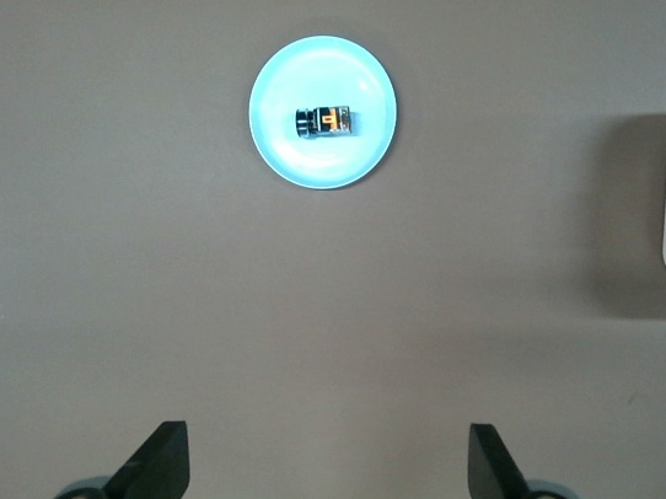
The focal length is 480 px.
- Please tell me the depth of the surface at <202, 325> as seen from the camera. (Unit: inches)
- 26.1 in.
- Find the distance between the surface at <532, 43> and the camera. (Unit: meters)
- 0.578 m.
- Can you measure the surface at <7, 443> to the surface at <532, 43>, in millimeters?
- 914 mm.
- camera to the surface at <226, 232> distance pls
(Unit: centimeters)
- 64.6 cm.
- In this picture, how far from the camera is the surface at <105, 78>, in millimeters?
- 648 mm.
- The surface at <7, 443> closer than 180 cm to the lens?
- Yes.
